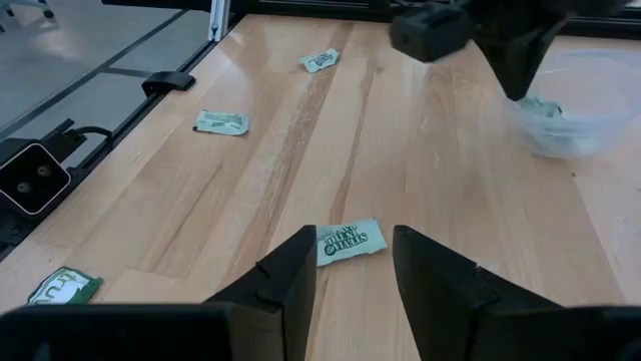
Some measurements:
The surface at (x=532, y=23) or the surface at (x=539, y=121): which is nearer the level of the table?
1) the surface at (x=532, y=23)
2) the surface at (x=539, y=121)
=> 2
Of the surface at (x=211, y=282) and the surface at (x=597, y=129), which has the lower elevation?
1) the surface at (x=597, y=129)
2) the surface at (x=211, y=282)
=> 2
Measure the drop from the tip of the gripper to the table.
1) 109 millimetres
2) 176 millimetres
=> 1
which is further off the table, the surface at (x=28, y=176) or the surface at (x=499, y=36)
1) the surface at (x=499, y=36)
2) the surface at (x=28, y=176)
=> 1
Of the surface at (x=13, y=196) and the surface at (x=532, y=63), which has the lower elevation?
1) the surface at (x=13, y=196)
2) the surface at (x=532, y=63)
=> 1
